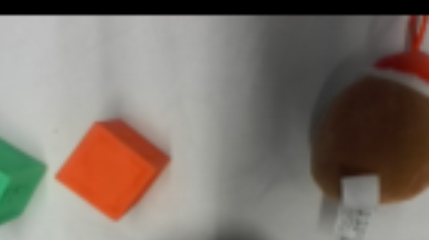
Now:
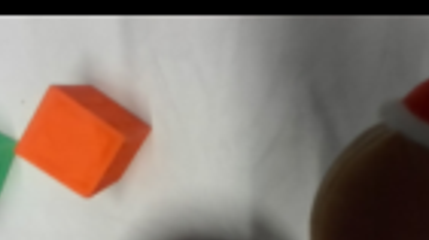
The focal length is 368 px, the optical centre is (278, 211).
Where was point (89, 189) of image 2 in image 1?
[118, 213]
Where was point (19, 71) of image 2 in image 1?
[56, 104]
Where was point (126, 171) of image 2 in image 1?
[144, 196]
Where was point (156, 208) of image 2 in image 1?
[169, 230]
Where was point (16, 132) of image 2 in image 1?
[46, 157]
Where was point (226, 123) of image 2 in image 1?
[238, 158]
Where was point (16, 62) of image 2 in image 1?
[54, 96]
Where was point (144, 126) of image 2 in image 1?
[164, 157]
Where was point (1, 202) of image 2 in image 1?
[23, 220]
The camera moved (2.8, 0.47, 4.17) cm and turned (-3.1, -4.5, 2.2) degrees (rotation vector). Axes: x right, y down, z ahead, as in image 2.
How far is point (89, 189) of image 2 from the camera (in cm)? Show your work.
Same point in image 1: (118, 213)
Lens distortion: small
Without the rotation = (118, 213) rotated by (3.1, 4.5, -2.2) degrees = (151, 199)
Shift in x = 151 - 89 = 62 px
Pixels from centre = 151 - 278 = -127 px
Depth = (focal length * move right - pixels from centre * move ahead) / shift = (368 * 2.8 - (-127) * 4.17) / 62 = (1030.4 - (-529.59)) / 62 = 1559.99 / 62 = 25.2 cm
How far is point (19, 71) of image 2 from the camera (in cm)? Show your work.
Same point in image 1: (56, 104)
Lens distortion: small
Without the rotation = (56, 104) rotated by (3.1, 4.5, -2.2) degrees = (86, 95)
Shift in x = 86 - 19 = 67 px
Pixels from centre = 86 - 278 = -192 px
Depth = (focal length * move right - pixels from centre * move ahead) / shift = (368 * 2.8 - (-192) * 4.17) / 67 = (1030.4 - (-800.64)) / 67 = 1831.04 / 67 = 27.3 cm
